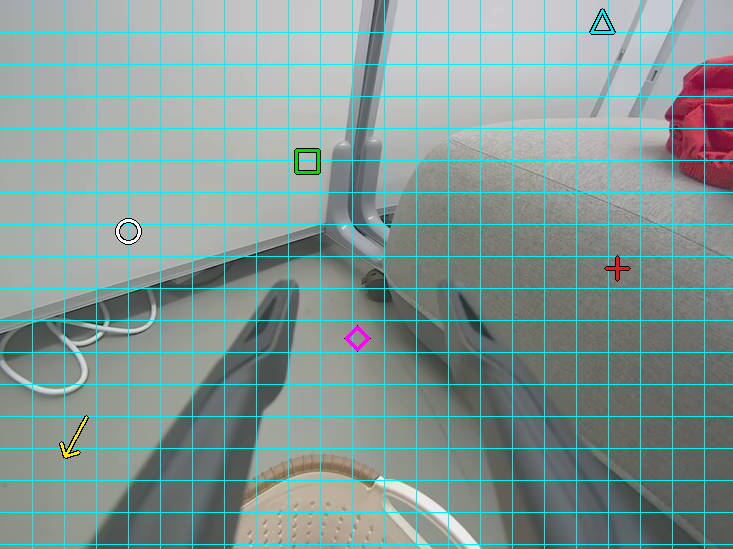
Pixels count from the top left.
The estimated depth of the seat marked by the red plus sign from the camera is 30.6 centimeters.
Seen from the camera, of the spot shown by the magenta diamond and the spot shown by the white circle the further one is the spot shown by the magenta diamond.
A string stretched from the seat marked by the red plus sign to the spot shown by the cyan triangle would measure 110.7 centimeters.
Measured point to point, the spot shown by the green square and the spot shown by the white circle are 28.5 centimeters apart.
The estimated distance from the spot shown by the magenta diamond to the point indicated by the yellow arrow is 38.7 centimeters.
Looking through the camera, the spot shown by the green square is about 62.4 centimeters away.
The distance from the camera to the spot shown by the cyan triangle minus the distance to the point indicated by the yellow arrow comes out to 59.4 centimeters.
